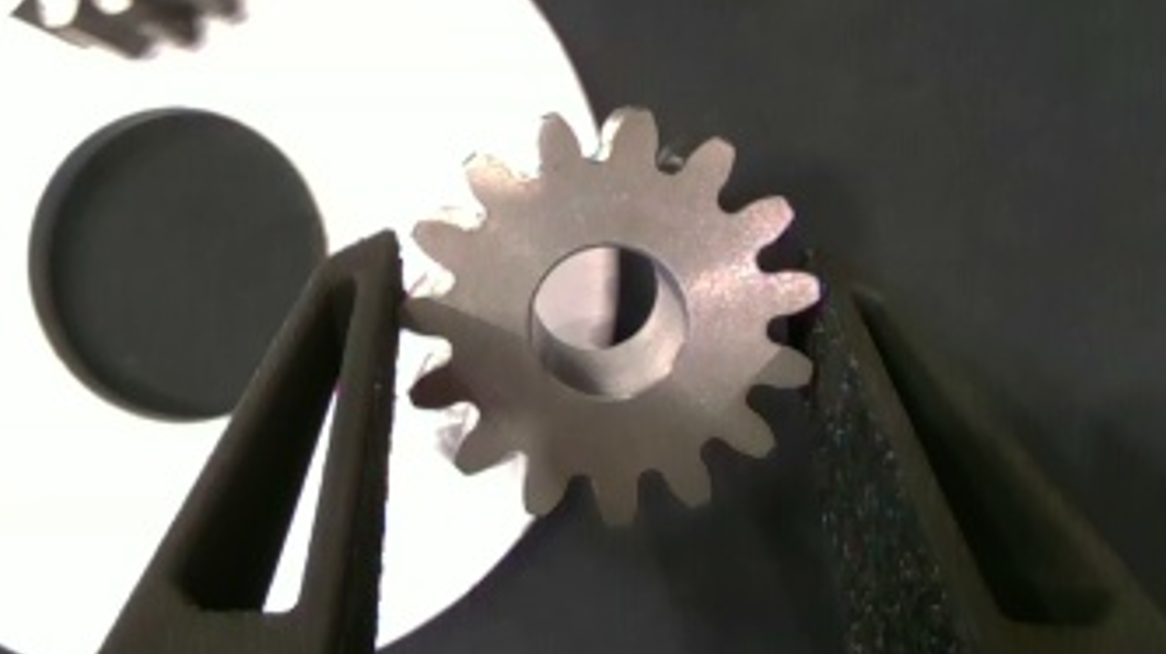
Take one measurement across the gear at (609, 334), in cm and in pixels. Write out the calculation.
True size ≈ 3.9 cm
Edge pixels: (595, 500), (629, 110)
Size in the image = √((629 - 595)² + (500 - 110)²) = 391 px
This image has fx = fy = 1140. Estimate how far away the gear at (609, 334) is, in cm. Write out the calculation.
Depth = focal length · true size / size in the image = 1140 · 3.9 / 391 = 11.4 cm
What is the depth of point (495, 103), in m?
0.175
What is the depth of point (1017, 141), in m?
0.181
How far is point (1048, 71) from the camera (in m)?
0.180
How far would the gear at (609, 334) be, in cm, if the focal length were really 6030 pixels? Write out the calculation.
Depth = focal length · true size / size in the image = 6030 · 3.9 / 391 = 60.1 cm
